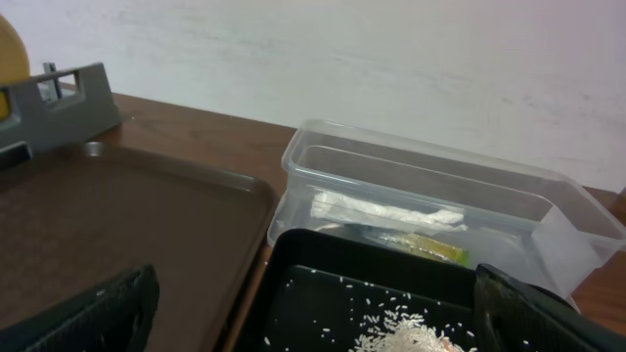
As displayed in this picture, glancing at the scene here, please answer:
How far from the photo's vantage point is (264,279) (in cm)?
27.0

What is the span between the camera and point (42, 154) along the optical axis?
39.5cm

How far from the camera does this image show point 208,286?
0.933 ft

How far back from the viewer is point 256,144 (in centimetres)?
54.3

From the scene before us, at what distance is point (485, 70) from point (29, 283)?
65.5 centimetres

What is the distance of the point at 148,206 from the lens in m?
0.361

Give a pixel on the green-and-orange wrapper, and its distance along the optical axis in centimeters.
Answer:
[429,245], 33.1 centimeters

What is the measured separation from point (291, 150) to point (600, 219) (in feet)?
0.998

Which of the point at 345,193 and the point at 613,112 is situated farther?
the point at 613,112

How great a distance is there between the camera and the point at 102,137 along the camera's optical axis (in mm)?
479

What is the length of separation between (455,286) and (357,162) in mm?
175

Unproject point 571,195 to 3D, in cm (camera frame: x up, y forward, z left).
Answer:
(-2.3, 34.7, -28.9)

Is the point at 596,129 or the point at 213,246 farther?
the point at 596,129

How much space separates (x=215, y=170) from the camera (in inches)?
16.62

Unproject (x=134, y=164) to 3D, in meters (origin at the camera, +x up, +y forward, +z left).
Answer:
(0.013, 0.425, 0.236)

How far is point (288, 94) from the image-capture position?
1.955 feet

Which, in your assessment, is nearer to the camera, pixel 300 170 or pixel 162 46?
pixel 300 170

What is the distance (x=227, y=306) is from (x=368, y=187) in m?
0.160
